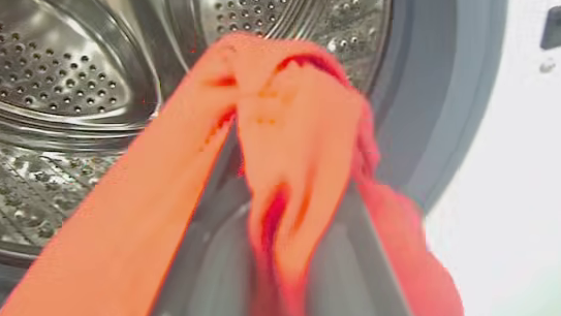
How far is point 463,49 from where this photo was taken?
243mm

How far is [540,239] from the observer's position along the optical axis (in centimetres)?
33.2

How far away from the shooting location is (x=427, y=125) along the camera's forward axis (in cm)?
28.8

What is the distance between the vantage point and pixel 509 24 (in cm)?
22.6

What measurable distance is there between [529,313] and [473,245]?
0.332 feet

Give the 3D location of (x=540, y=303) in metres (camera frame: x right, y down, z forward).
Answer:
(0.184, 0.102, 0.375)

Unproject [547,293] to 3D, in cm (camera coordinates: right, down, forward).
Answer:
(18.7, 9.5, 37.0)

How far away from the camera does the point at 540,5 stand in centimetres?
22.4

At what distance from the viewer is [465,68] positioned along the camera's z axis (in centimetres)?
24.8

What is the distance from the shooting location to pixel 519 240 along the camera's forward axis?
32.8 centimetres

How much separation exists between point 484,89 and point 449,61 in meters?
0.023

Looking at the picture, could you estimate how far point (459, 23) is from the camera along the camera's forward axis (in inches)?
9.34

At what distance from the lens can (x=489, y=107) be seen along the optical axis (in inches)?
10.05

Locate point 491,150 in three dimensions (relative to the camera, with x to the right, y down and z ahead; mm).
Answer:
(113, -4, 274)
